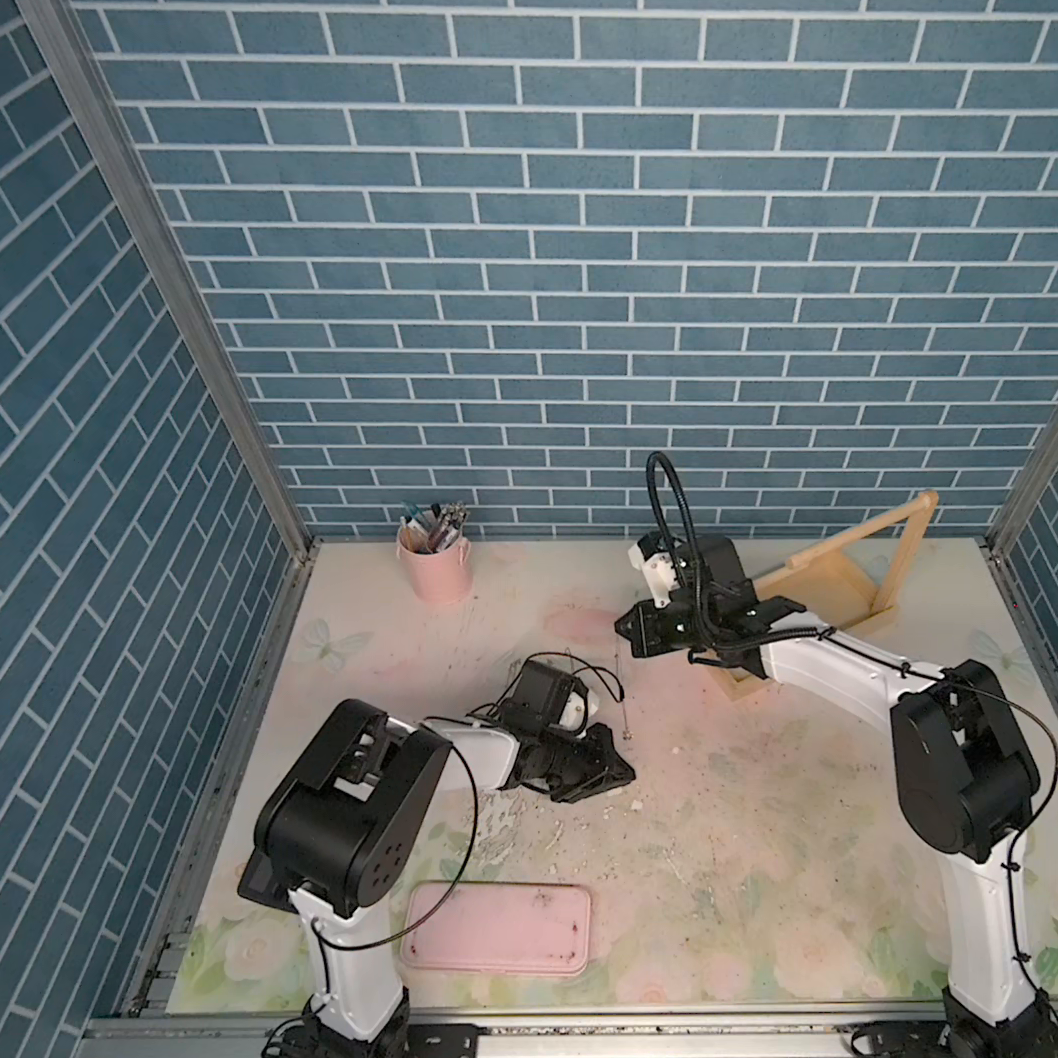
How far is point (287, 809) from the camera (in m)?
0.513
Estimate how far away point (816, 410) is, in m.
1.075
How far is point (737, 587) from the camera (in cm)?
78.5
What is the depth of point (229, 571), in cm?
106.4
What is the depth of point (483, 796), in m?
0.946
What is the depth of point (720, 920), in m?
0.849
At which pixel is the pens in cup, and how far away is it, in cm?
(439, 526), 102.0 cm
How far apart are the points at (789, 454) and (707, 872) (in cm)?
62.7
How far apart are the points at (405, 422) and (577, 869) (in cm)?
67.6
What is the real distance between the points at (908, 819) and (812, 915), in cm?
31.2
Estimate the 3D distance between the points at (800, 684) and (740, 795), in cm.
30.6
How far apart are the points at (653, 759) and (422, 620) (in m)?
0.422
